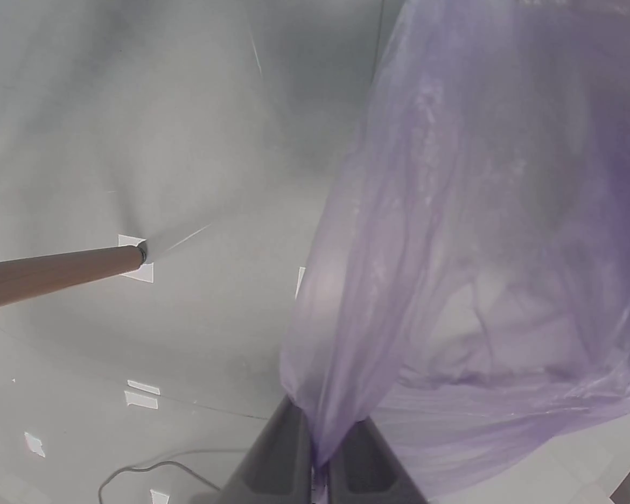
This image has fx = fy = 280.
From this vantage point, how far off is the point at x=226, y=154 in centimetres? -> 26.5
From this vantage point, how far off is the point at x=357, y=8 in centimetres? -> 23.7
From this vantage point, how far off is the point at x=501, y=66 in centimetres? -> 21.4
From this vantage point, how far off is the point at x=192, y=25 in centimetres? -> 23.5
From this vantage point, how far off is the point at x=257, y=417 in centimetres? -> 31.4
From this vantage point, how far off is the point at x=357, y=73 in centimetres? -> 25.2
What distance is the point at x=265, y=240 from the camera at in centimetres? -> 28.0
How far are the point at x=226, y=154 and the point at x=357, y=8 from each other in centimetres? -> 21.6
